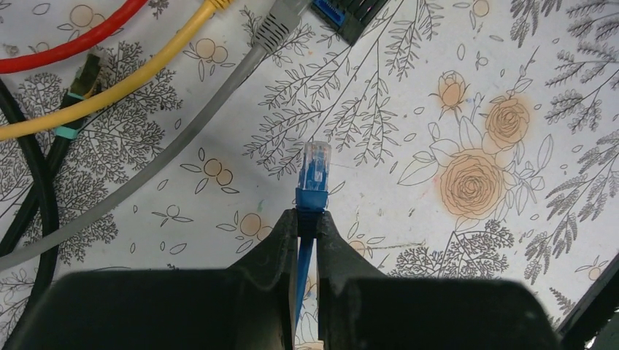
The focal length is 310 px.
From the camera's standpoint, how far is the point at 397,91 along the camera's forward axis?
0.172 meters

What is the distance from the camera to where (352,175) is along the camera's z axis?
174 mm

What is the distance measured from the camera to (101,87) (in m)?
0.156

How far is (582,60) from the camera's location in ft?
0.590

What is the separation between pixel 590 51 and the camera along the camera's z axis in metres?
0.180

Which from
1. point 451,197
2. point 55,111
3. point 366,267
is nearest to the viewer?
point 366,267

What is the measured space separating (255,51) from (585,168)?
205 mm

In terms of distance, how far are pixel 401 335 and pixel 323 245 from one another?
0.070 m

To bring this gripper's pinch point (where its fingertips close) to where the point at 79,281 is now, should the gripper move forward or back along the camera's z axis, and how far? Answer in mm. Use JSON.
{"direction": "back", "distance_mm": 115}

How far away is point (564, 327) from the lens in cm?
20.0

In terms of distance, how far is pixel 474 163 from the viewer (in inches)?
7.12

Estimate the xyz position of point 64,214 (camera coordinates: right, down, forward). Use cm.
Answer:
(-12.8, 1.9, 16.2)

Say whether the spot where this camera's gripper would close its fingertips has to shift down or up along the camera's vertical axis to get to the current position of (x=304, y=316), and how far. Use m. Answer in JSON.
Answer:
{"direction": "down", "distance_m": 0.061}

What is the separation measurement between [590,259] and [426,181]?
0.400 ft

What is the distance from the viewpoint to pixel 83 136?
0.519ft

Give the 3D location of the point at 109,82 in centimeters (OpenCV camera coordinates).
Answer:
(-10.1, -4.9, 15.6)

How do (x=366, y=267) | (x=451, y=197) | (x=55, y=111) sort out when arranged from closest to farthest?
(x=366, y=267) < (x=55, y=111) < (x=451, y=197)

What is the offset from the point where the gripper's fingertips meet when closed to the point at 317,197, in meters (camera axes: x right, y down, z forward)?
(0.005, -0.010, -0.009)

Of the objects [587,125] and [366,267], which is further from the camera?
[587,125]

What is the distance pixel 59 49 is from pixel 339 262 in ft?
0.534

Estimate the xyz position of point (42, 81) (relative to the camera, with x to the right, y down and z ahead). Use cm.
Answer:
(-13.3, -4.8, 15.3)

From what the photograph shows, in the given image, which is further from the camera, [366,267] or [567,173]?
[567,173]

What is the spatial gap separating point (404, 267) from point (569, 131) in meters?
0.128

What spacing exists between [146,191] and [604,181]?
268 mm

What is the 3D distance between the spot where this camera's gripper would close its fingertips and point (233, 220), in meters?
0.046

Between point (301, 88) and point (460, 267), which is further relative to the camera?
point (460, 267)

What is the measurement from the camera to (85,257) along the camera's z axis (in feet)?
0.542
